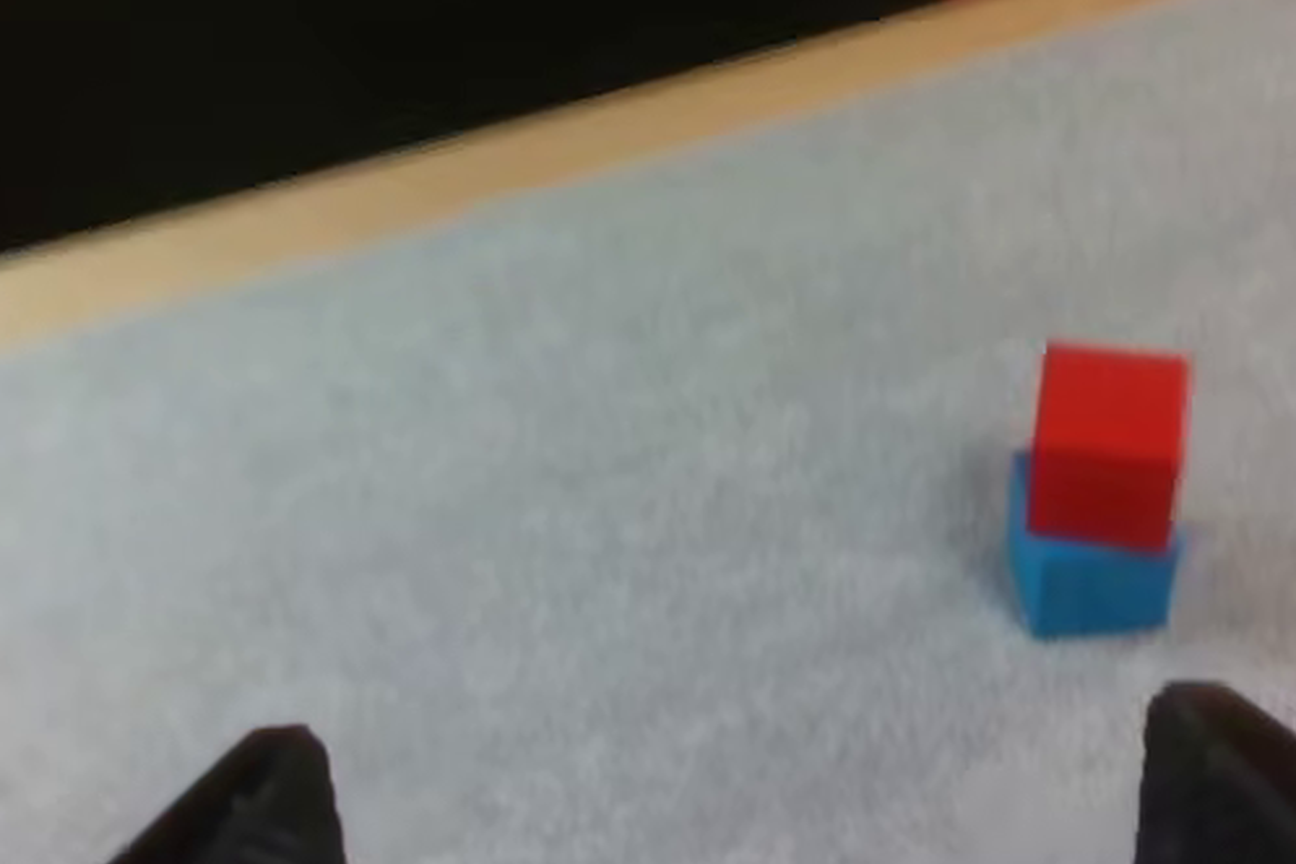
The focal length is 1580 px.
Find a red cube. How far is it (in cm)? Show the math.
Location: (1112, 404)
Edge pixels: (1098, 541), (1118, 352)
Span in the image = sqrt((1118 - 1098)**2 + (541 - 352)**2) = 190 px
True span ~ 5.3 cm
Distance = focal length * true span / span in the image = 1580 * 5.3 / 190 = 44.1 cm
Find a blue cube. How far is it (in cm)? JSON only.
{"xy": [1078, 586], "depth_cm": 45.3}
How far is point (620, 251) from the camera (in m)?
0.612
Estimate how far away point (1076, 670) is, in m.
0.468
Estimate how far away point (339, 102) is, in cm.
81.9
